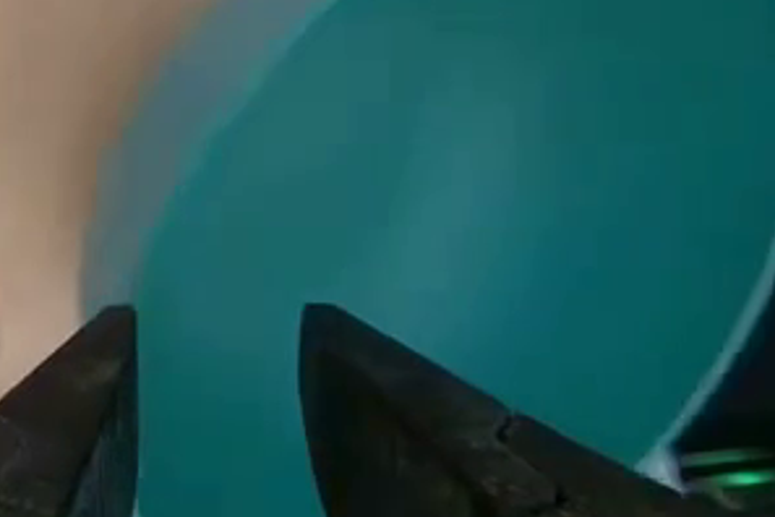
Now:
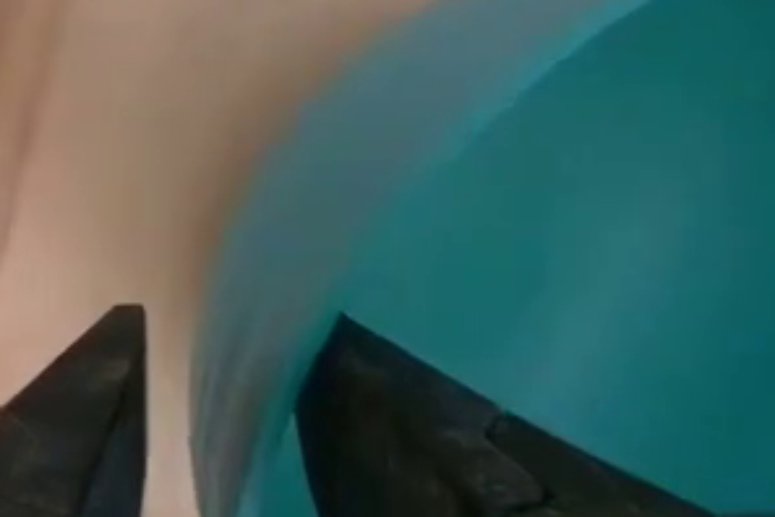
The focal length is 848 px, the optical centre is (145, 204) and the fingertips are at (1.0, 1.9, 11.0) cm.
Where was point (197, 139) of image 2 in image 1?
[64, 48]
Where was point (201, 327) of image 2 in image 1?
[90, 244]
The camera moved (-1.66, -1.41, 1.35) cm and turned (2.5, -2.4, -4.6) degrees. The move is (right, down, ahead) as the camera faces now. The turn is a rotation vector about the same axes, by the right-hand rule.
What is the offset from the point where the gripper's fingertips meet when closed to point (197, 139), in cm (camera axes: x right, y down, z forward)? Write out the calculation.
Match in image 1: (64, 48)
Lens distortion: small
Without the rotation = (64, 48) rotated by (-2.5, 2.4, 4.6) degrees = (111, 82)
Disparity in x = 111 - 197 = -86 px
Pixels from centre = 111 - 145 = -34 px
Depth = (focal length * move right - pixels from centre * move ahead) / disparity = (848 * (-1.66) - (-34) * 1.35) / (-86) = (-1407.68 - (-45.9)) / (-86) = -1361.78 / (-86) = 15.8 cm
Right of the camera = (x - centre x) * depth / focal length = (197 - 145) * 15.8 / 848 = 1.0 cm
Down from the camera = (y - centre y) * depth / focal length = (139 - 204) * 15.8 / 848 = -1.2 cm
Offset = (right, down, depth) - fingertips = (1.0, -1.2, 15.8) - (1.0, 1.9, 11.0) = (0.0, -3.1, 4.8) cm
Between the fingers? no
